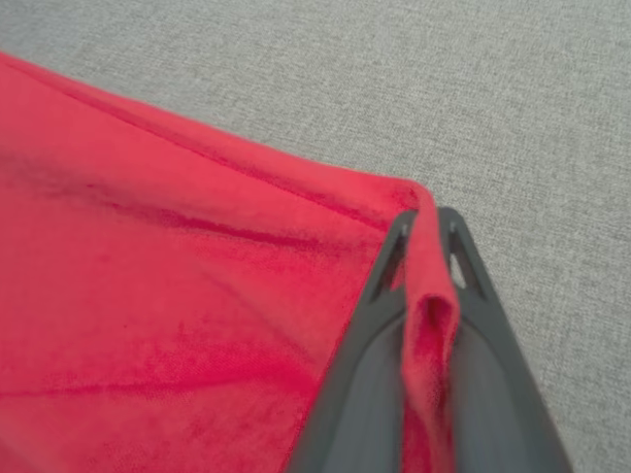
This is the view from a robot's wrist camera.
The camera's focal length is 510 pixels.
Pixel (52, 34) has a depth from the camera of 23.5 centimetres.
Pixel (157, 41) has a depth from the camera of 22.2 centimetres.
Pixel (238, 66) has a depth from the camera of 20.8 centimetres.
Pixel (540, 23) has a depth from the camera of 19.8 centimetres.
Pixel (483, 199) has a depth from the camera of 16.3 centimetres.
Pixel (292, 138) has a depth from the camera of 18.6 centimetres.
